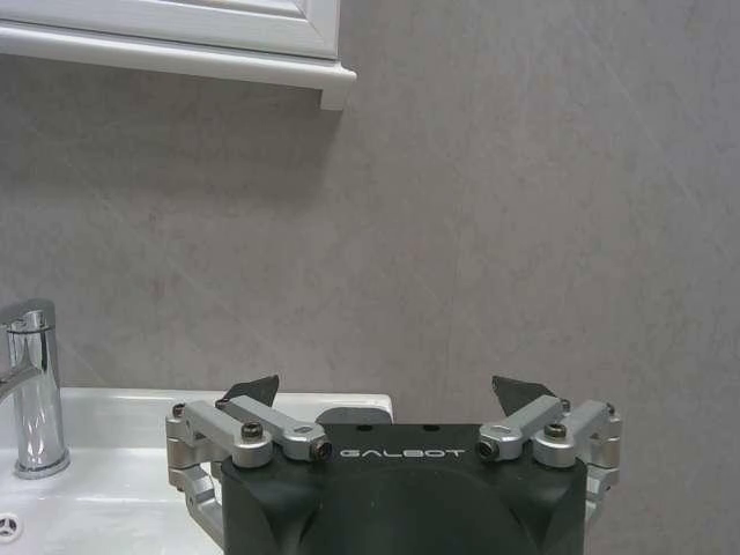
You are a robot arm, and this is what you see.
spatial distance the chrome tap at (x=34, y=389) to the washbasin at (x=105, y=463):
0.118 metres.
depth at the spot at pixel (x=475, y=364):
0.619 metres.
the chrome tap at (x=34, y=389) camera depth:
0.466 metres.
